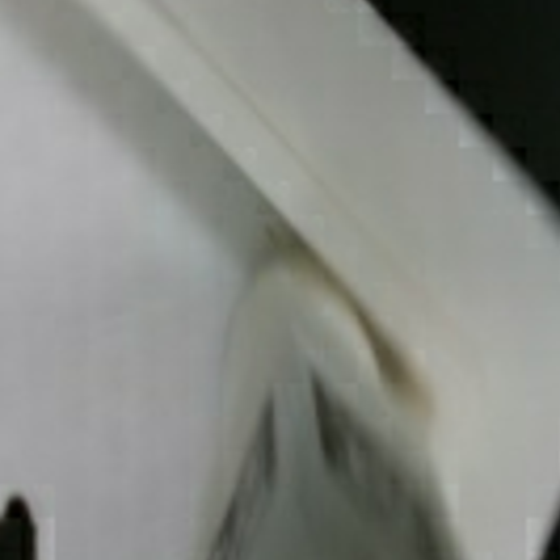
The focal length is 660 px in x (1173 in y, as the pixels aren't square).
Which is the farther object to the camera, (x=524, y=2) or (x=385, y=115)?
(x=524, y=2)

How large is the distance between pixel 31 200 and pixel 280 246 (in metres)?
0.056

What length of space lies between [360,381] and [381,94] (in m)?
0.030

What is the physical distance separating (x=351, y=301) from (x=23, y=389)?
7.7 centimetres

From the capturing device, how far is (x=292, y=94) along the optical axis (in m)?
0.121

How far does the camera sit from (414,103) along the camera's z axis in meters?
0.122

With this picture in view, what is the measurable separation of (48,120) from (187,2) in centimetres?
4.4

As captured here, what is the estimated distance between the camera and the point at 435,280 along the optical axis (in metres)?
0.127

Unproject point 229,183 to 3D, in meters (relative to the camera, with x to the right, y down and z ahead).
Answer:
(-0.011, -0.012, 0.148)

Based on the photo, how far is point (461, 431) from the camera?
0.131 metres

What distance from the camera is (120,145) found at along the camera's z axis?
0.146 m

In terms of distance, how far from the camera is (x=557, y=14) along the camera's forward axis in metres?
0.149

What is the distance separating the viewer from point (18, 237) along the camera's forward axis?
14.8 centimetres

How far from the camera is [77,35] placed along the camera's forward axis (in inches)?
5.63

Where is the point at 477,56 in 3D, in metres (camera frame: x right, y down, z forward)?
(0.045, -0.028, 0.150)

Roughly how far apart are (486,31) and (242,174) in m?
0.058

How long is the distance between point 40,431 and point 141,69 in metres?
0.053

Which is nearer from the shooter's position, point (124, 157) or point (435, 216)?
point (435, 216)

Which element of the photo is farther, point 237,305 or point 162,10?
point 237,305

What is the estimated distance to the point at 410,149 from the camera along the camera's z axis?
0.123m

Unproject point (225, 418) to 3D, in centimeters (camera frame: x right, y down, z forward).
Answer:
(-1.3, 1.8, 15.3)
